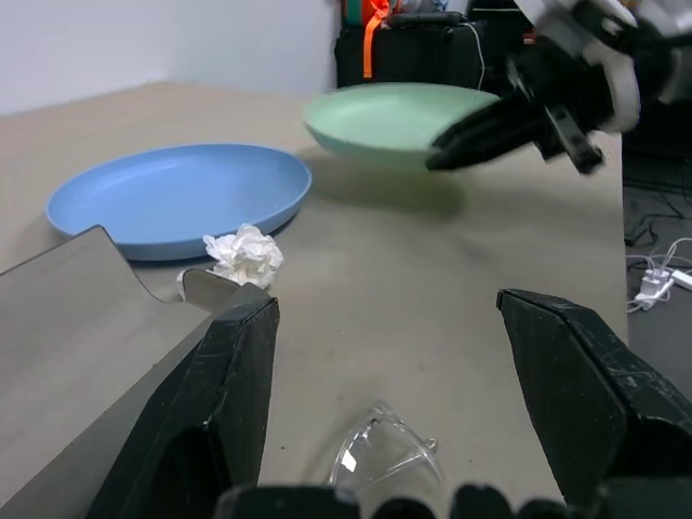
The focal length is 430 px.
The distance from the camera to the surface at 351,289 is 0.252 m.
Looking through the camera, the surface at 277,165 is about 0.383 m away.
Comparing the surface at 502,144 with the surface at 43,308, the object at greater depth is the surface at 502,144.
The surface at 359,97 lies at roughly 0.439 m from the camera.
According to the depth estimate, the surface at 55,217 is 0.281 m from the camera.
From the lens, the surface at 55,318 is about 0.205 m away.
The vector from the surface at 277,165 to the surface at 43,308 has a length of 0.228 m.
